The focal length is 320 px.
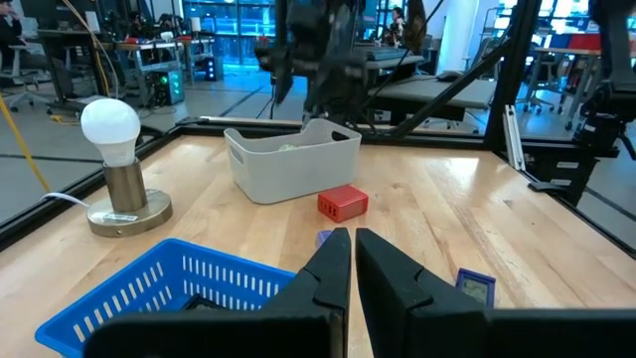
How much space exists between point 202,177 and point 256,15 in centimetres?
414.0

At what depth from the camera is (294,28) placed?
459 mm

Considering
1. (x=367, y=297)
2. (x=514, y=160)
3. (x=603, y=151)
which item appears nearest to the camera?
(x=367, y=297)

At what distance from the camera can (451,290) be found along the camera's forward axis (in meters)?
0.064

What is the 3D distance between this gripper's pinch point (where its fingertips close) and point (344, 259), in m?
0.029

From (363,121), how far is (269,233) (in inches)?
21.41

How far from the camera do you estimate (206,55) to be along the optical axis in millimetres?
4321

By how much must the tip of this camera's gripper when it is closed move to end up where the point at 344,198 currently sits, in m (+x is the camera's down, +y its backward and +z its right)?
(0.003, -0.368, 0.025)

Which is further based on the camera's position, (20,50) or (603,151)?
(20,50)

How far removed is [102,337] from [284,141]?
61.4 cm

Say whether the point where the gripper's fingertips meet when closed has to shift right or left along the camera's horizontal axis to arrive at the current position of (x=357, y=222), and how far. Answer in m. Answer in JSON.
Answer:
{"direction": "right", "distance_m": 0.044}

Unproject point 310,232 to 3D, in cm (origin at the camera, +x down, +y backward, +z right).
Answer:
(6.7, -44.4, -1.4)

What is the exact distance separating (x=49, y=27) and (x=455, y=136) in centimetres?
442.2

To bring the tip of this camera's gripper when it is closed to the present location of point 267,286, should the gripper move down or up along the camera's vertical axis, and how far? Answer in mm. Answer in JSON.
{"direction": "down", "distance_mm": 71}

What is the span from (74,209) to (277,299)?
0.550 m

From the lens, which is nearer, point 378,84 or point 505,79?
point 505,79

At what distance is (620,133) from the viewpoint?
2.531 ft

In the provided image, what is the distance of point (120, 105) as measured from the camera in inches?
15.59

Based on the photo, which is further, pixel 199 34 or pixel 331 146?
pixel 199 34

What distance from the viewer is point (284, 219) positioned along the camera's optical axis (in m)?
0.473

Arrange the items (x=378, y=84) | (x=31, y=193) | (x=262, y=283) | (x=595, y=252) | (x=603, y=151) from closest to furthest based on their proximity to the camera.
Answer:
(x=262, y=283) → (x=595, y=252) → (x=603, y=151) → (x=378, y=84) → (x=31, y=193)

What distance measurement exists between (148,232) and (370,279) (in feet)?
1.393

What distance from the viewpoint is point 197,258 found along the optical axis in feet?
0.974

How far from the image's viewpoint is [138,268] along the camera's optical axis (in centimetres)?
28.0

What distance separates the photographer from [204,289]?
306mm

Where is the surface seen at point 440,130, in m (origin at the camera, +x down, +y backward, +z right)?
(-0.145, -0.889, 0.332)

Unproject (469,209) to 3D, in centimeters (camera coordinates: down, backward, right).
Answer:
(4.3, -52.3, 24.3)
